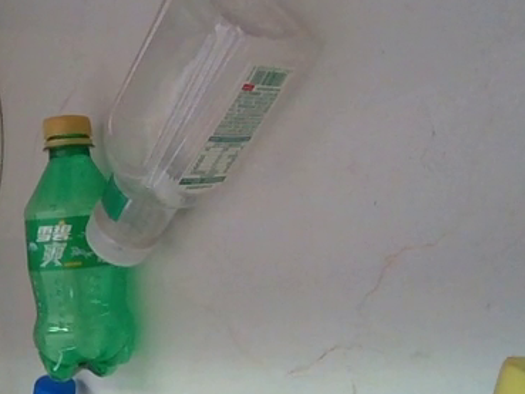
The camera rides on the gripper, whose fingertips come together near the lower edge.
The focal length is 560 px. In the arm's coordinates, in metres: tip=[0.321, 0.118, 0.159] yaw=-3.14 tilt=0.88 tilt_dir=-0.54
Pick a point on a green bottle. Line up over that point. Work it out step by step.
Green bottle: pixel (86, 327)
Where the gripper would land: (523, 266)
Gap right in the image ≈ -0.228 m
Gap up in the image ≈ -0.067 m
Image right, in the arm's axes = (cos(yaw), sin(yaw)) = (cos(-3.14), sin(-3.14)) = (-1.000, -0.002)
Image up, in the arm's axes = (-sin(yaw), cos(yaw)) = (0.002, -1.000)
Move = gap right · image right + gap up · image up = -0.228 · (-1.000, -0.002) + (-0.067) · (0.002, -1.000) = (0.228, 0.067) m
Target = tip + move = (0.321, 0.118) + (0.228, 0.067) = (0.549, 0.185) m
Distance to move = √(0.228² + 0.067²) = 0.238 m
Lined up before moving (within 0.02 m)? 0.238 ≥ 0.02, so no
